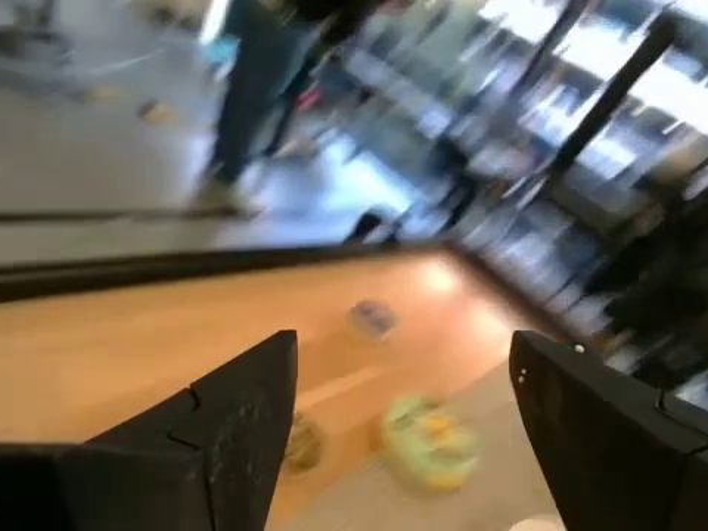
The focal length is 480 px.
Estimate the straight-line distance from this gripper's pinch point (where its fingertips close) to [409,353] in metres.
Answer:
0.427

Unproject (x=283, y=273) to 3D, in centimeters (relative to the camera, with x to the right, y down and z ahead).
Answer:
(-7.9, 0.9, 53.6)

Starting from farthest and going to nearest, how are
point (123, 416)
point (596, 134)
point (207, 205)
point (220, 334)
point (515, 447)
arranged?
1. point (207, 205)
2. point (596, 134)
3. point (515, 447)
4. point (220, 334)
5. point (123, 416)

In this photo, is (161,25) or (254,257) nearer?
(254,257)

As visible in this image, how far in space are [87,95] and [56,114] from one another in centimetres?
41.8

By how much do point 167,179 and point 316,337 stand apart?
228.3cm

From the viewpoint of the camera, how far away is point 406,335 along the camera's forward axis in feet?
1.810

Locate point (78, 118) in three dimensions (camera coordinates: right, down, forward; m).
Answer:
(-1.486, -0.791, 2.544)

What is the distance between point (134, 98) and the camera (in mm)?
3103

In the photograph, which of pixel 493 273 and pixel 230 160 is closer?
pixel 493 273

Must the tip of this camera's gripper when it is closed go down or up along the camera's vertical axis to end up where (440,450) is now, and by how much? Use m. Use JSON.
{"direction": "down", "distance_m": 0.127}

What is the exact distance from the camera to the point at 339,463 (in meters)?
0.357

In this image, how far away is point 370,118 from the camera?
4.196m

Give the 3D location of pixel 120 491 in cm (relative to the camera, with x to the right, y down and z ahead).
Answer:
(-2.3, 2.3, 4.7)

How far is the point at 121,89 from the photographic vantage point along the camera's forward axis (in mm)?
3104

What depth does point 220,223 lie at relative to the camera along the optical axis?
7.816ft

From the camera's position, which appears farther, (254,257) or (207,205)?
(207,205)

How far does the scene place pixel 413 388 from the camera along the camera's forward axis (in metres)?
0.478

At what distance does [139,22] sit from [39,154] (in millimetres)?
2901

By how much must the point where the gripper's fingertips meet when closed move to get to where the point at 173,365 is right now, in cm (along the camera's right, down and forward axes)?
(-14.5, 5.5, 24.7)

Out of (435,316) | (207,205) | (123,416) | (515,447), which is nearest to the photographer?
(123,416)

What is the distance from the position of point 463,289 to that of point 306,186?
2.674 metres

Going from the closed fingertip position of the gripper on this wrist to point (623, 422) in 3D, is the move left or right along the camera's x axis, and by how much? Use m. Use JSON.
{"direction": "right", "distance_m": 0.030}

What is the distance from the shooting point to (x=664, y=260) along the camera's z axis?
0.456m

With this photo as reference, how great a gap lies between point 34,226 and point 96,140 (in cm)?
88.9

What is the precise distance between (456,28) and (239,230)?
2.452 m

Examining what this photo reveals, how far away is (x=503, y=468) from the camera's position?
0.444 m
